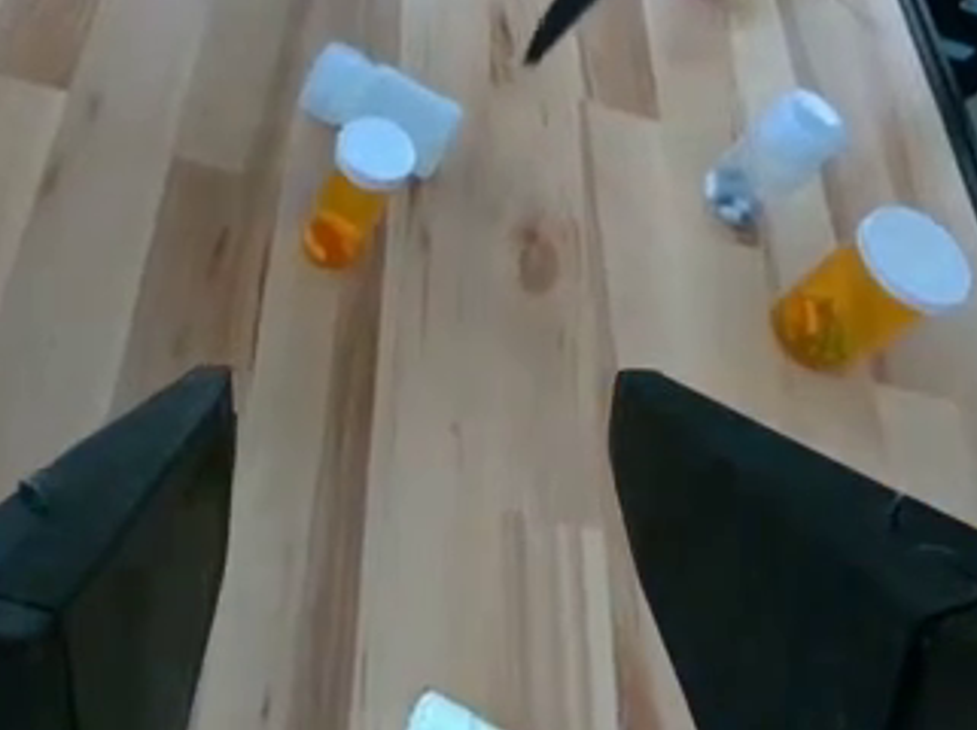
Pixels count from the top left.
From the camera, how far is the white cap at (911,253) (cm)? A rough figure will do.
approx. 37 cm

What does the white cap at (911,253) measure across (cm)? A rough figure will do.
approx. 5 cm

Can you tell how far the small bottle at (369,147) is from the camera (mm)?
approx. 330 mm

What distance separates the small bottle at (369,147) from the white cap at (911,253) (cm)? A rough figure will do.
approx. 22 cm

